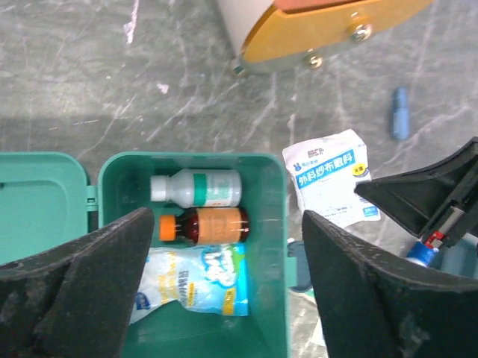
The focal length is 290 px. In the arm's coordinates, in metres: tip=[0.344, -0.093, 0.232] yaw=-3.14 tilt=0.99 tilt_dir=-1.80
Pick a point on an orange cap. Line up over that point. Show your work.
Orange cap: at (166, 221)
Going straight down, the gripper lands at: (185, 210)
Offset right in the image ≈ -0.020 m
Offset up in the image ≈ -0.012 m
Image right, in the arm's axes = (cos(yaw), sin(yaw)) = (cos(-3.14), sin(-3.14)) = (-1.000, -0.002)
Image up, in the arm's axes = (-sin(yaw), cos(yaw)) = (0.002, -1.000)
Move = offset right × image right + offset up × image up = -0.020 × (-1.000, -0.002) + (-0.012) × (0.002, -1.000) = (0.020, 0.012) m
Target = tip + move = (0.344, -0.093) + (0.020, 0.012) = (0.364, -0.081) m
Distance to move = √(0.020² + 0.012²) = 0.023 m
Lined up already (within 0.02 m)? 0.023 ≥ 0.02, so no
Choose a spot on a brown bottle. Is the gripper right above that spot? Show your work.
Brown bottle: at (202, 225)
Going straight down, the gripper lands at: (185, 210)
Offset right in the image ≈ 0.017 m
Offset up in the image ≈ -0.016 m
Image right, in the arm's axes = (cos(yaw), sin(yaw)) = (cos(-3.14), sin(-3.14)) = (-1.000, -0.002)
Image up, in the arm's axes = (-sin(yaw), cos(yaw)) = (0.002, -1.000)
Move = offset right × image right + offset up × image up = 0.017 × (-1.000, -0.002) + (-0.016) × (0.002, -1.000) = (-0.017, 0.016) m
Target = tip + move = (0.344, -0.093) + (-0.017, 0.016) = (0.327, -0.077) m
Distance to move = √((-0.017)² + 0.016²) = 0.023 m
Lined up (within 0.02 m)? 0.023 ≥ 0.02, so no
